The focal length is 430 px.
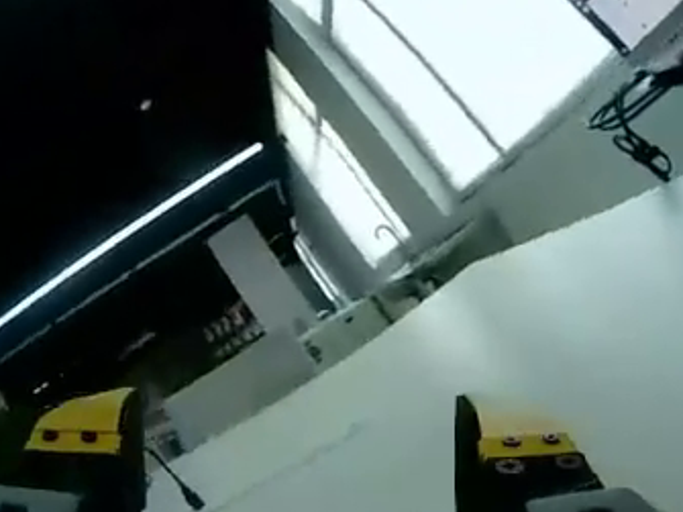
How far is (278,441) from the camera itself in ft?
2.090

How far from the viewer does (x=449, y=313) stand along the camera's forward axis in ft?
2.473

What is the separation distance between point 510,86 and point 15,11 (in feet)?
7.569

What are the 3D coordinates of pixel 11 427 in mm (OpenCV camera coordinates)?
(-681, 398, 668)

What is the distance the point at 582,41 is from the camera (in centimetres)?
94.3

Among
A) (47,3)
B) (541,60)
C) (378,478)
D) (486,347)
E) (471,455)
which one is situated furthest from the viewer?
(47,3)

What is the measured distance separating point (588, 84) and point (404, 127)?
1.232 metres

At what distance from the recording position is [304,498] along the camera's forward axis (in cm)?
35.2

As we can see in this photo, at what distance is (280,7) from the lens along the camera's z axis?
2296 mm

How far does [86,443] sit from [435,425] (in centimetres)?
31.6

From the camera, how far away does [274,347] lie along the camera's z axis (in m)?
1.164

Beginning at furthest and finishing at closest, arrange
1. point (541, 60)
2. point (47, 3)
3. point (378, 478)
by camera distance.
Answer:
point (47, 3), point (541, 60), point (378, 478)

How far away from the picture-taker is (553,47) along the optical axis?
1.046 m

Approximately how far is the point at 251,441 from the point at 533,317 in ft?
1.852

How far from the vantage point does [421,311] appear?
990 mm

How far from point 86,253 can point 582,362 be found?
4.286m

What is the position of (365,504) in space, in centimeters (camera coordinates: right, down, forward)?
(2.0, 18.3, 27.9)

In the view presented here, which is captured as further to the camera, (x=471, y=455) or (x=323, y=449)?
(x=323, y=449)

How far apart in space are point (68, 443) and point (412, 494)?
9.49 inches

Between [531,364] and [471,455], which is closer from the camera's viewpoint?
[471,455]

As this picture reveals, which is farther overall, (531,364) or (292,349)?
(292,349)

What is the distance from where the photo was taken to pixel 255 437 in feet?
2.515

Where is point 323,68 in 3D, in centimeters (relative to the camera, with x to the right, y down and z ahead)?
(-9.8, -107.1, 231.7)
